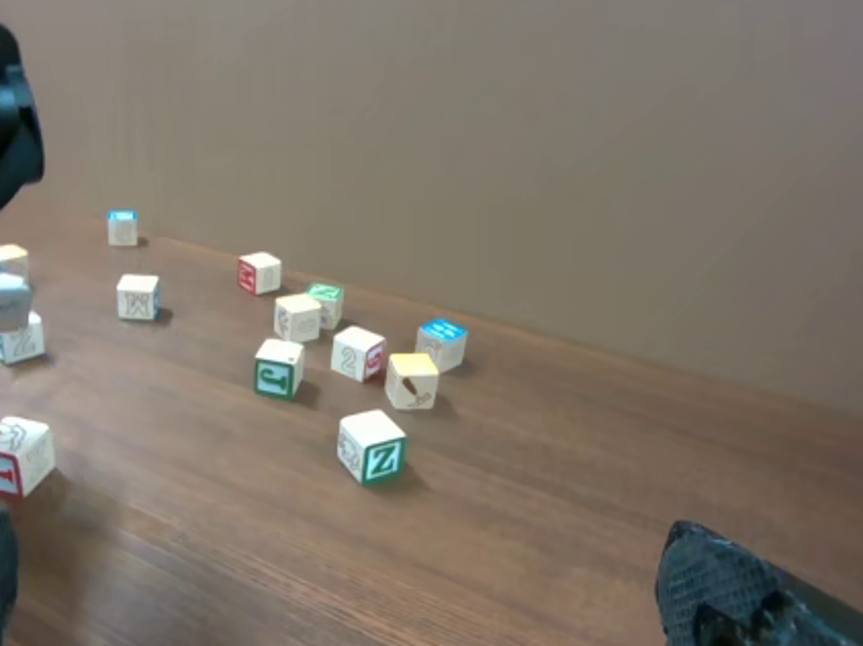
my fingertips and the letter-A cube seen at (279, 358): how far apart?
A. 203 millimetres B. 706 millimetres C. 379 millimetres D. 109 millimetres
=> C
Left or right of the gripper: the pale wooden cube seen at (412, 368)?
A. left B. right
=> B
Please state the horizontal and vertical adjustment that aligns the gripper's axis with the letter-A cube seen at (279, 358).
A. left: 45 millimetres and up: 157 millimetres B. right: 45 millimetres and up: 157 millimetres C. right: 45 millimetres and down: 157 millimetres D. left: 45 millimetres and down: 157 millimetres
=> D
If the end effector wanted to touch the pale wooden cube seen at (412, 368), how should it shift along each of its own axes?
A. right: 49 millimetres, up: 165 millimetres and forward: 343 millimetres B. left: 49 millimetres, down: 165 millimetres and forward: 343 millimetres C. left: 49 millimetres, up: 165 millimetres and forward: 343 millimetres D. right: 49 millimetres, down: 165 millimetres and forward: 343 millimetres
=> D
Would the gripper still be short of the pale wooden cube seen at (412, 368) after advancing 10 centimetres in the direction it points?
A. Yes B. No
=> A
